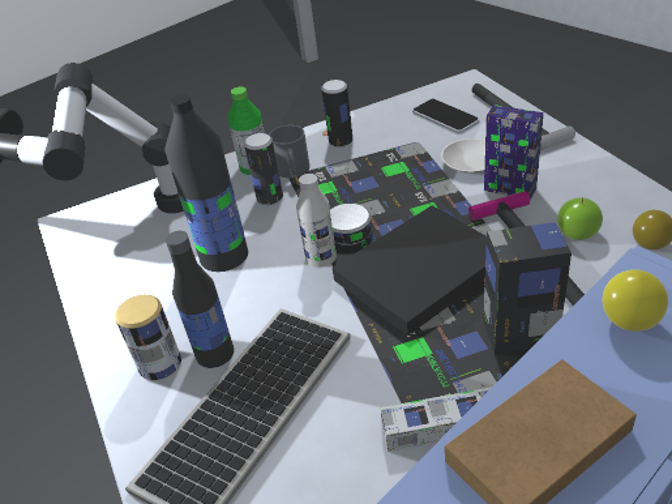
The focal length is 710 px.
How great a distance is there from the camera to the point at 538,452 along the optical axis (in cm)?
63.5

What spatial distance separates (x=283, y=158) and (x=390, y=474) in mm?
718

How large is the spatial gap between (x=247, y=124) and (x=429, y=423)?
2.414ft

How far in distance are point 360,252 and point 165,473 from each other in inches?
18.68

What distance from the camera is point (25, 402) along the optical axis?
2.041 metres

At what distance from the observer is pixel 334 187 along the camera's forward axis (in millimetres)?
1402

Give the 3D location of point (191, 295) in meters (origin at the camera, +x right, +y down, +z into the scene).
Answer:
(-0.200, 0.060, 0.984)

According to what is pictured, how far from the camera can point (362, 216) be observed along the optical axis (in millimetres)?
1264

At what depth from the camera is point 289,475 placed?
919 millimetres

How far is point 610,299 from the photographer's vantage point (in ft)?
2.439

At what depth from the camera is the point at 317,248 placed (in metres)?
1.197

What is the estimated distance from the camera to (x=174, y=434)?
0.974 m

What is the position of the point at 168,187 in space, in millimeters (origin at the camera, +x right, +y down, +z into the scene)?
(-319, -124, 1369)
